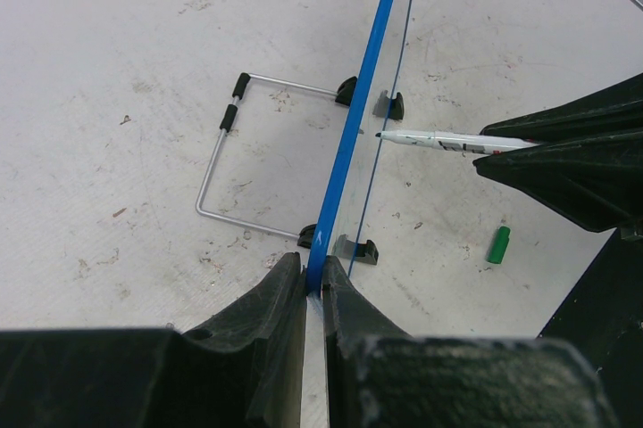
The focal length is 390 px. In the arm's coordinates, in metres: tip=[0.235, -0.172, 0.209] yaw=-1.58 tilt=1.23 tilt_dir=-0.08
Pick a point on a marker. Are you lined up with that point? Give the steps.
Marker: at (481, 144)
Spot straight below the gripper: (312, 262)
Gap right in the image ≈ 0.094 m
Gap up in the image ≈ 0.075 m
Image right, in the arm's axes = (cos(yaw), sin(yaw)) = (cos(-1.58), sin(-1.58)) = (-0.009, -1.000)
Image up, in the arm's axes = (-sin(yaw), cos(yaw)) = (1.000, -0.009)
Move = gap right × image right + gap up × image up = 0.094 × (-0.009, -1.000) + 0.075 × (1.000, -0.009) = (0.074, -0.095) m
New position = tip + move = (0.235, -0.172) + (0.074, -0.095) = (0.309, -0.267) m
Length of the move = √(0.074² + (-0.095)²) = 0.120 m
Lined up (within 0.02 m)? 0.120 ≥ 0.02, so no
